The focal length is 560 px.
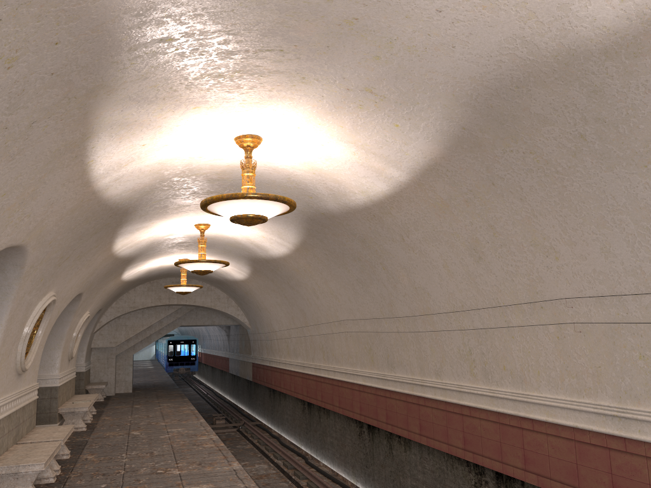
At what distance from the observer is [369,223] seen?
25.1 ft

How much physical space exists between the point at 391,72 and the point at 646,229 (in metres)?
2.25

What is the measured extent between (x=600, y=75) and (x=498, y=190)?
5.64 feet

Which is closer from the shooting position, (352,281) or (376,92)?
(376,92)

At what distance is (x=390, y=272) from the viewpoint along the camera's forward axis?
27.1 ft

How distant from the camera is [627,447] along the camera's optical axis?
476 cm

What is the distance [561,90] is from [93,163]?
13.1ft

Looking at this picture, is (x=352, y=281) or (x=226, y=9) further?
(x=352, y=281)

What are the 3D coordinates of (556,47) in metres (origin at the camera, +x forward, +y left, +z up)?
(3.58, -1.47, 1.25)

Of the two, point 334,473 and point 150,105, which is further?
point 334,473

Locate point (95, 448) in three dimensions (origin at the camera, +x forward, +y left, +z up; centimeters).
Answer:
(1015, 415, -368)

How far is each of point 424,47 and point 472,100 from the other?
2.17 feet

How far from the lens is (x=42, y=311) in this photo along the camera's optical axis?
7.95 metres

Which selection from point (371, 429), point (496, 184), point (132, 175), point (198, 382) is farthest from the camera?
point (198, 382)

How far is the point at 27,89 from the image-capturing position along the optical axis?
10.7ft

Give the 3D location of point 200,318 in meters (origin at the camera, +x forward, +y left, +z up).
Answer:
(22.02, 4.88, -2.89)

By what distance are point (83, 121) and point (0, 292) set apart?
3194 millimetres

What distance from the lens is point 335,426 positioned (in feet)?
39.7

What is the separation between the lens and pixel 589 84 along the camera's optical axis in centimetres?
370

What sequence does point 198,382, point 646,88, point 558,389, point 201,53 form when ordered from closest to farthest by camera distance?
point 646,88 → point 201,53 → point 558,389 → point 198,382

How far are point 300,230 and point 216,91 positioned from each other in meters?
4.85

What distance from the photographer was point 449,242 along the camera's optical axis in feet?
21.2

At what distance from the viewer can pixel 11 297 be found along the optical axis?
643 cm
